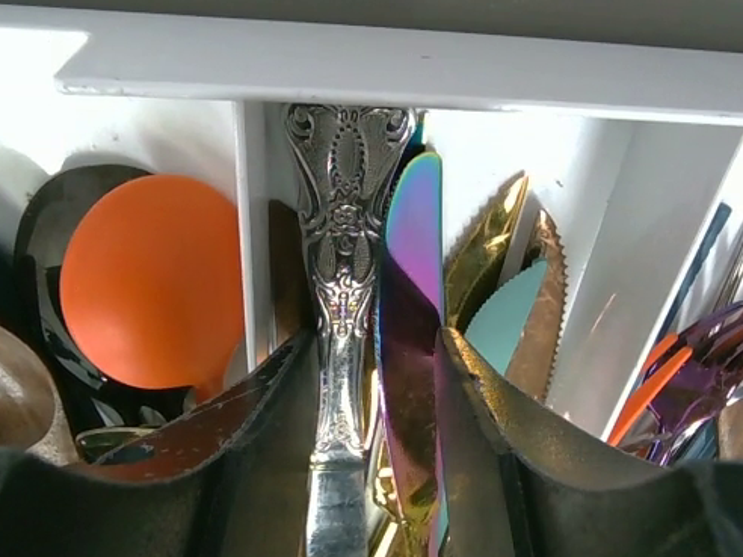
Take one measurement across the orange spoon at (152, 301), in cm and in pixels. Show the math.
True size ≈ 4.2 cm
Edge pixels: (152, 175), (152, 388)
Apparent size = 388 - 175 = 213 px
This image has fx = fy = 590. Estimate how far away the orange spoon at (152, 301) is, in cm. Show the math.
Distance from the camera = focal length * true size / apparent size = 590 * 4.2 / 213 = 11.6 cm
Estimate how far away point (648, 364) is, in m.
0.153
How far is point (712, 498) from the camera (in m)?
0.032
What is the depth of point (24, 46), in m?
0.106
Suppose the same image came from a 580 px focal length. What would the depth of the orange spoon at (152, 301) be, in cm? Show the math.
Distance from the camera = focal length * true size / apparent size = 580 * 4.2 / 213 = 11.4 cm
